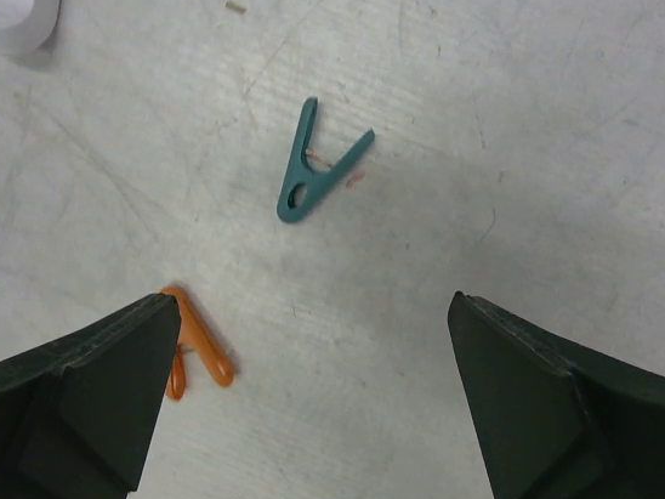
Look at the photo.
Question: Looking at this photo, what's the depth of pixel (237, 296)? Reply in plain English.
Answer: Pixel (237, 296) appears at a camera distance of 24.4 centimetres.

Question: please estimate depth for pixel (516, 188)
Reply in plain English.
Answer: Pixel (516, 188) lies at roughly 22.3 centimetres from the camera.

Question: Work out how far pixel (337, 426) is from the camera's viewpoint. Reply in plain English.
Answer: Seen from the camera, pixel (337, 426) lies at a depth of 25.1 centimetres.

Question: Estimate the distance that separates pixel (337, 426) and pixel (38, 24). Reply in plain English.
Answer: Pixel (337, 426) and pixel (38, 24) sit about 24.5 centimetres from each other.

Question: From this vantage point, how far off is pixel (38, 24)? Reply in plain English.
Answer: The z-distance from the camera to pixel (38, 24) is 21.3 centimetres.

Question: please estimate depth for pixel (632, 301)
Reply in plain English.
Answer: Looking through the camera, pixel (632, 301) is about 22.7 centimetres away.

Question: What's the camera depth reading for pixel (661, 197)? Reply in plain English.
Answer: The depth of pixel (661, 197) is 21.8 centimetres.

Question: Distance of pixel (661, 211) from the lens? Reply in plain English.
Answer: Relative to the camera, pixel (661, 211) sits at a depth of 21.9 centimetres.

